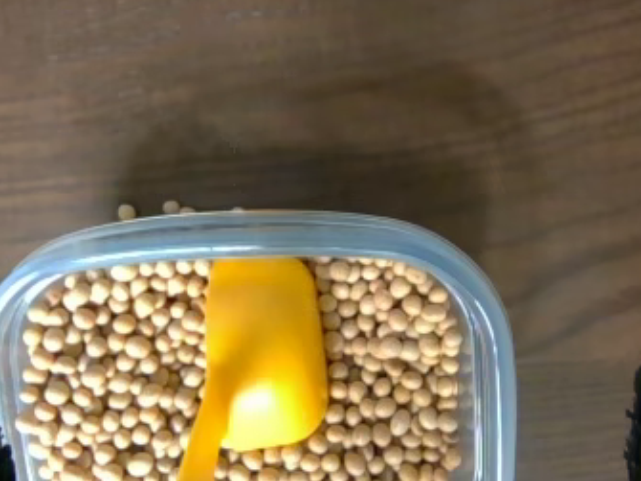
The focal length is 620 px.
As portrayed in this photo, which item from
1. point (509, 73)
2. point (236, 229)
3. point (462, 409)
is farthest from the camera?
point (509, 73)

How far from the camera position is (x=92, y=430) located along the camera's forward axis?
0.20 m

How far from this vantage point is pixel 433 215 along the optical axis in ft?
0.79

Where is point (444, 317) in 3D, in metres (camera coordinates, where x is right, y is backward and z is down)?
(0.038, -0.193, 0.023)

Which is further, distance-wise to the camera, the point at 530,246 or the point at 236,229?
the point at 530,246

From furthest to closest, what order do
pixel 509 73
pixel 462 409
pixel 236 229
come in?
pixel 509 73 > pixel 462 409 > pixel 236 229

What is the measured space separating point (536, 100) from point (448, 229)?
0.06 metres

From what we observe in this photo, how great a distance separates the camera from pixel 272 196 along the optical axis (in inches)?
9.52

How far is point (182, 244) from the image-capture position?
0.576 feet

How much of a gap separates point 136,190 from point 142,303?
0.07 metres

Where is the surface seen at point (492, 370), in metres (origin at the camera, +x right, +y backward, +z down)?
(0.048, -0.178, 0.037)

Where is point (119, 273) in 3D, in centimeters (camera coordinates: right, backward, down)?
(-6.2, -18.9, 1.0)

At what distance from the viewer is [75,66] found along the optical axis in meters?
0.23

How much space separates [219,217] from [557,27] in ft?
0.47

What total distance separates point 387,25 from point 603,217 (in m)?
0.11

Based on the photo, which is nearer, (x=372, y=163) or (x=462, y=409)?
(x=462, y=409)

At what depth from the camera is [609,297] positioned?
0.805 ft

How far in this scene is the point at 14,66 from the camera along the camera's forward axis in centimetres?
23.6

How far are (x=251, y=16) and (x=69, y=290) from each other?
0.12 metres

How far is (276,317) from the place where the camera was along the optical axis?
187 millimetres

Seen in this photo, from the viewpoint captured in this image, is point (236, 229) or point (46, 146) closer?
point (236, 229)

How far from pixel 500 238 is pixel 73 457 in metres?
0.17

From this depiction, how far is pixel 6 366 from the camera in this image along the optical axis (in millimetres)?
186
